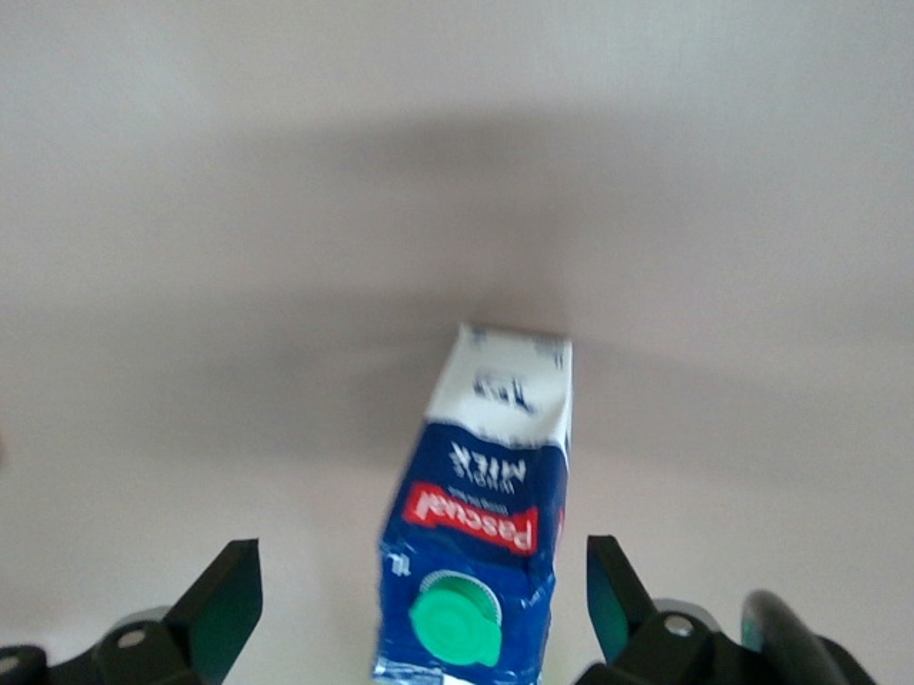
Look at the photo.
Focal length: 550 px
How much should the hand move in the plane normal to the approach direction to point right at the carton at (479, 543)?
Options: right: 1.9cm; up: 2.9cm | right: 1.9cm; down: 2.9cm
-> right: 1.9cm; down: 2.9cm
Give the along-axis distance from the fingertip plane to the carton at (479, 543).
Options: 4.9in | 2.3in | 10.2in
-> 2.3in
